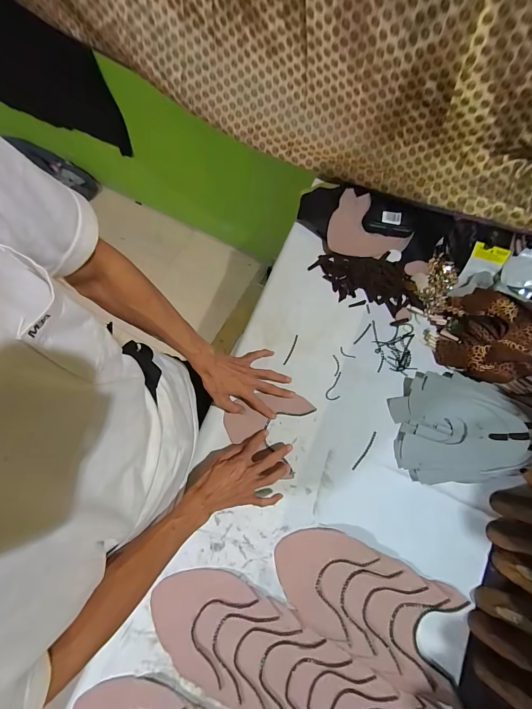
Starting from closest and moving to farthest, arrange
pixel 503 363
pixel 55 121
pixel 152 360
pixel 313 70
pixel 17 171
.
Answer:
pixel 17 171 < pixel 152 360 < pixel 503 363 < pixel 313 70 < pixel 55 121

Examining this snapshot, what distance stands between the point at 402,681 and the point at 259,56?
1.234m

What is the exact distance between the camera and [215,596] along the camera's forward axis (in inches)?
21.50

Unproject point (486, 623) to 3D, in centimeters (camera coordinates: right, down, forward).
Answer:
(37.4, 45.5, 52.1)

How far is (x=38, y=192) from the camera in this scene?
24.9 centimetres

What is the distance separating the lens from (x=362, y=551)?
22.05 inches

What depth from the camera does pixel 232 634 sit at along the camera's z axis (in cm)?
52.7

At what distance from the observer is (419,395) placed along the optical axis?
2.032 feet

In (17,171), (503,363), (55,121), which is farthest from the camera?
(55,121)

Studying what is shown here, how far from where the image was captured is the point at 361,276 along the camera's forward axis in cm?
68.8

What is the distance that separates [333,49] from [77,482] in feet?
2.753

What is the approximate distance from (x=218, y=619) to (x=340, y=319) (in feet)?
1.996

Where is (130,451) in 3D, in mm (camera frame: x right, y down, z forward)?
(-150, 108, 342)

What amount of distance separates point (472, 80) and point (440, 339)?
1.531 ft

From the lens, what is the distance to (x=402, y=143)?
69.8 centimetres

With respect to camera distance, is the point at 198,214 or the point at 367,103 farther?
the point at 198,214

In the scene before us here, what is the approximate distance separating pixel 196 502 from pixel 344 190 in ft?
2.355

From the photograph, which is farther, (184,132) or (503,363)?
(184,132)

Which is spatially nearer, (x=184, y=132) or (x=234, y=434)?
(x=234, y=434)

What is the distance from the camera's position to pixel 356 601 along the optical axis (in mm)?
537

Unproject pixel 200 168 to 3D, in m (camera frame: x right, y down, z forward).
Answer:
(-0.333, -0.940, 1.558)

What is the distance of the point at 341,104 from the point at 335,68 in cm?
6.7

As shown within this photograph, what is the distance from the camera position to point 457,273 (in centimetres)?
65.5
